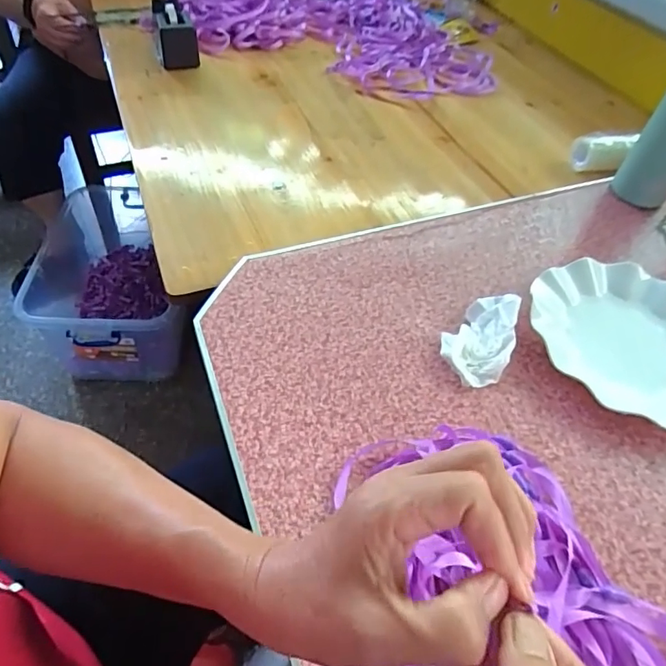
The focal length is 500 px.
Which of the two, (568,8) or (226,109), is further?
(568,8)

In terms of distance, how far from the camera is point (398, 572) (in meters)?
0.220

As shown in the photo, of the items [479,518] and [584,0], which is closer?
[479,518]

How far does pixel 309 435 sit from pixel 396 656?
211 mm

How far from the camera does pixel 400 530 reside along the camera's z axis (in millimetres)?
217

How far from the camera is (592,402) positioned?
1.476ft

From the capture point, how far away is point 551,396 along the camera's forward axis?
453 millimetres

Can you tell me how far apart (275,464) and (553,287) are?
0.322 meters

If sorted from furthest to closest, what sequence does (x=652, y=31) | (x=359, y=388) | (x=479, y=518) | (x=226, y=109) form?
(x=652, y=31) → (x=226, y=109) → (x=359, y=388) → (x=479, y=518)

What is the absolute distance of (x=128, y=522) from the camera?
283 millimetres

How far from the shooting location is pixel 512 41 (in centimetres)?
98.1

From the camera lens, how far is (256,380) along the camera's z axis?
1.425ft

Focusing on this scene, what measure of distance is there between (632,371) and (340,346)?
10.28 inches

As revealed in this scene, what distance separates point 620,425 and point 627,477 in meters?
0.045

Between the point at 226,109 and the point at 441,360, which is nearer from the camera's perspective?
the point at 441,360

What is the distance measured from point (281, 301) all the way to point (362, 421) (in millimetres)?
145

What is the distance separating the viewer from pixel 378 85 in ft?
2.661

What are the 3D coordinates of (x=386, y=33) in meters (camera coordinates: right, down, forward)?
(0.098, -0.550, 0.873)

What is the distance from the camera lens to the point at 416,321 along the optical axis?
490 millimetres

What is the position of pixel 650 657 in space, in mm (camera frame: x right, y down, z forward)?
(193, 196, 334)

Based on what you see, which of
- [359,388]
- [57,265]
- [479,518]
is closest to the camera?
[479,518]

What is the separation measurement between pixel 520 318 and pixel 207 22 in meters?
0.829

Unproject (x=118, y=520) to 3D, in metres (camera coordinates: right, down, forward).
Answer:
(-0.120, 0.104, 0.285)
